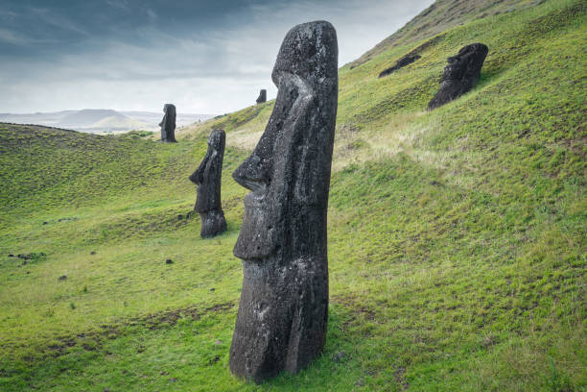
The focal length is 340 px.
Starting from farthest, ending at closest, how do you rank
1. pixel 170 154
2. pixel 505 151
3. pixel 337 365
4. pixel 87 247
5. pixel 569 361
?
pixel 170 154, pixel 87 247, pixel 505 151, pixel 337 365, pixel 569 361

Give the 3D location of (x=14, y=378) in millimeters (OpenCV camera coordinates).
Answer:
(-5438, 3547, 6715)

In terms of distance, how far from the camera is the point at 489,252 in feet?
31.9

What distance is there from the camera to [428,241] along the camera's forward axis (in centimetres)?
1160

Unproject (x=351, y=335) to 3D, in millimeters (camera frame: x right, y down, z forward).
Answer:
(1204, 2896, 7141)

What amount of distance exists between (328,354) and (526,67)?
2344cm

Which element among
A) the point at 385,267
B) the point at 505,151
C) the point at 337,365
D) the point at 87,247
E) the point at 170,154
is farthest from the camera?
the point at 170,154

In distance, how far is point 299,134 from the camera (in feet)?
20.3

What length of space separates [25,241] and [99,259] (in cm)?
677

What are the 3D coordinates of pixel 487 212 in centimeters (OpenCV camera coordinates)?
(649, 56, 1149)

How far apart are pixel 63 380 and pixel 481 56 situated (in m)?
28.9

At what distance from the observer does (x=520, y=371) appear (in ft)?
16.6

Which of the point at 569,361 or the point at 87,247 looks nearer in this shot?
the point at 569,361

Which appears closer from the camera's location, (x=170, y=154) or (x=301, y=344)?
(x=301, y=344)

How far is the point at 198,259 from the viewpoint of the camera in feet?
49.1

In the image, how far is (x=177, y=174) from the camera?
32156mm

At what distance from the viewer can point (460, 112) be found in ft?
64.7

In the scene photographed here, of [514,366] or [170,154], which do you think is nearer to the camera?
[514,366]

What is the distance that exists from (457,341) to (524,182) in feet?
26.2

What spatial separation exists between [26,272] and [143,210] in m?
8.58

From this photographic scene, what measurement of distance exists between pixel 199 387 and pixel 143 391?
3.71ft

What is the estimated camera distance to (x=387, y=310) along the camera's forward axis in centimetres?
798

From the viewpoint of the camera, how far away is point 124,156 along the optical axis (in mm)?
36250
